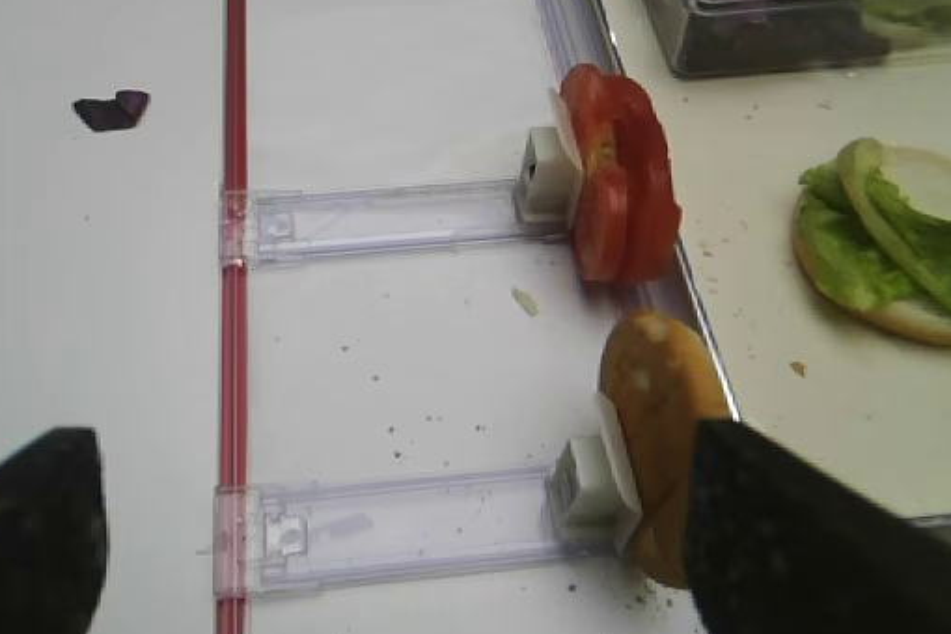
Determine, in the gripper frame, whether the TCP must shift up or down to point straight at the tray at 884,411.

Down.

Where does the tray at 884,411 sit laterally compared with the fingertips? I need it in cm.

Right 18.8 cm.

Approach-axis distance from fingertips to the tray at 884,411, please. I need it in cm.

20.3 cm.

